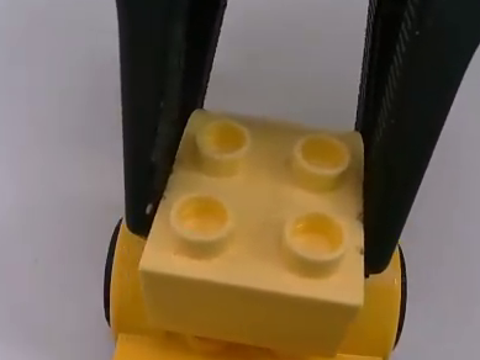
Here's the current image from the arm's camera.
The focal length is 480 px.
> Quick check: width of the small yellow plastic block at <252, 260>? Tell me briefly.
Around 3.2 cm, I'd say.
